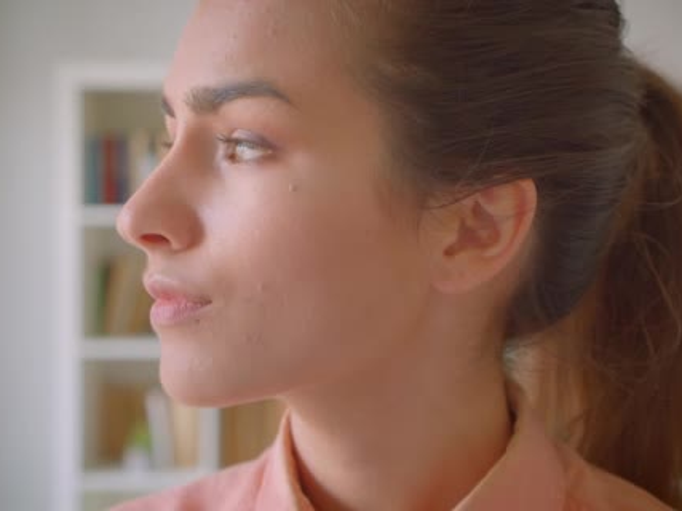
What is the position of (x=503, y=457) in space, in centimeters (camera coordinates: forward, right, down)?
(74, 17, 21)

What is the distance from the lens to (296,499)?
29.1 inches

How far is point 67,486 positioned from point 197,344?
68.2 inches

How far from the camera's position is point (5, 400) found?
2541 mm

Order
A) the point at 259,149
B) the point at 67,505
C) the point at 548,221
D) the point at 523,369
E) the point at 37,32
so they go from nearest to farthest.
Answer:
the point at 259,149, the point at 548,221, the point at 523,369, the point at 67,505, the point at 37,32

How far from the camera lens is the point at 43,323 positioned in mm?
2549

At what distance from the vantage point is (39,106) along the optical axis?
254cm

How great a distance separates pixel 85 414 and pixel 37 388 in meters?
0.47

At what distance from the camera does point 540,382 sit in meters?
1.03

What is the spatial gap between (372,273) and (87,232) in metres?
1.70

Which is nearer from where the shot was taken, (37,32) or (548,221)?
(548,221)

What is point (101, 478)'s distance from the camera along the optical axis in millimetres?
2163

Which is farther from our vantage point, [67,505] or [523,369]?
[67,505]

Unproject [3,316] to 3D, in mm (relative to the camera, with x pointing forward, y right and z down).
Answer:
(2544, -1120, 205)

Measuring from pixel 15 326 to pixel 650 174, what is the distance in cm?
224

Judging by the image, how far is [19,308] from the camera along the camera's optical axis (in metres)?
2.54

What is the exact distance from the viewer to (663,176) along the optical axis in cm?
89

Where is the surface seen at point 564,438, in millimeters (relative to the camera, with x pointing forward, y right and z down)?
(1017, 314, 257)

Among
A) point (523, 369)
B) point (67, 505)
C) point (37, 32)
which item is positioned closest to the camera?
point (523, 369)

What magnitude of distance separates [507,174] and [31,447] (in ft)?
7.61

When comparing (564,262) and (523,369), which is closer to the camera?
(564,262)

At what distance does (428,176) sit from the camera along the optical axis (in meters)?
0.69

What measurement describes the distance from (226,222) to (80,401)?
1675 millimetres
